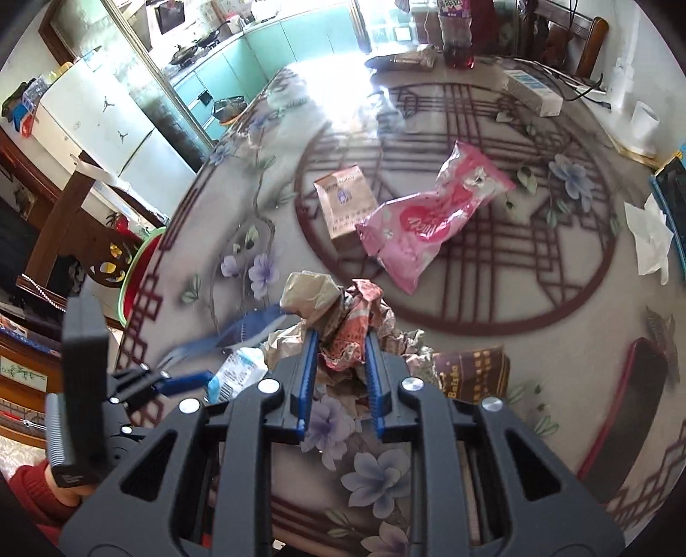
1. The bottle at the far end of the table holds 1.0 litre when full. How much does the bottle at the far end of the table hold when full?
It holds 1.0 litre when full.
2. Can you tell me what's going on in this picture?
A two-jawed gripper reaches for crumpled wrappers on a flower-patterned table, with other packaging and a bottle nearby and a kitchen area in the background.
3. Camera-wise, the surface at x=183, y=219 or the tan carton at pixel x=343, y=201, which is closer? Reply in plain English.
Of the surface at x=183, y=219 and the tan carton at pixel x=343, y=201, the one in front from the camera's view is the tan carton at pixel x=343, y=201.
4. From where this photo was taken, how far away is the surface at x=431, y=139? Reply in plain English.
From the lens, the surface at x=431, y=139 is about 30.2cm away.
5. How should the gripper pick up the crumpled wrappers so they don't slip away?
Close the jaws gently around the bunched middle of the pile and lift slowly so no loose pieces fall out.
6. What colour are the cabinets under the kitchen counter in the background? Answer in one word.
Turquoise
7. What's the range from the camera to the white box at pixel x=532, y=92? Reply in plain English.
In this image, the depth of the white box at pixel x=532, y=92 is roughly 26.2cm.
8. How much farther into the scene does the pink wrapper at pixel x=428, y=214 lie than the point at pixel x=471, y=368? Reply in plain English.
The offset in depth of the pink wrapper at pixel x=428, y=214 relative to the point at pixel x=471, y=368 is 7.4cm.
